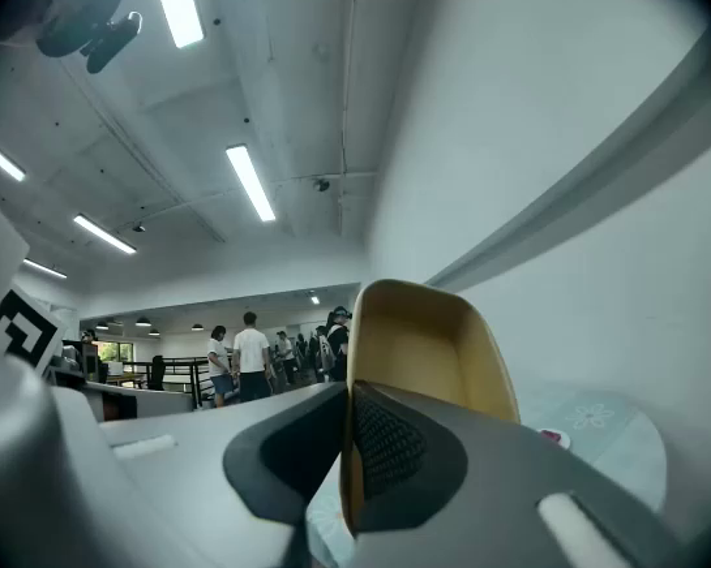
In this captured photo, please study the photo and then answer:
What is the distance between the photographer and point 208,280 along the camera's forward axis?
3.45 metres

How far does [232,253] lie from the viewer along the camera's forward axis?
11.855 ft

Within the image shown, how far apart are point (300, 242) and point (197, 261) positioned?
2278mm

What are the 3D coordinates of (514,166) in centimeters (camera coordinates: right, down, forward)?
(65.5, -49.2, 61.5)

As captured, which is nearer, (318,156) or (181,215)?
(318,156)

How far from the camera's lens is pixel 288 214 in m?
3.04

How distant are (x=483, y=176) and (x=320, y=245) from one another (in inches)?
130.40

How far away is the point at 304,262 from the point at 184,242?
285.6 cm

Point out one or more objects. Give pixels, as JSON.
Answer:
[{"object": "tan container", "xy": [429, 340]}]

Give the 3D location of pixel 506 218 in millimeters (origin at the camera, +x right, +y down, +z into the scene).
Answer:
(659, -292, 719)

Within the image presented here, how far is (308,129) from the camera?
1.82m

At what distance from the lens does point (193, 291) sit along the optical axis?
3366 mm

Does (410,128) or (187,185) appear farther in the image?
(187,185)

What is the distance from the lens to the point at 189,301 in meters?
3.31

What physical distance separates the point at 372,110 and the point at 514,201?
1.72m

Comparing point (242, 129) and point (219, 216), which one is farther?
point (219, 216)

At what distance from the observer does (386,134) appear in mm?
1851

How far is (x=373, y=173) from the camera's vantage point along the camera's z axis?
2346mm
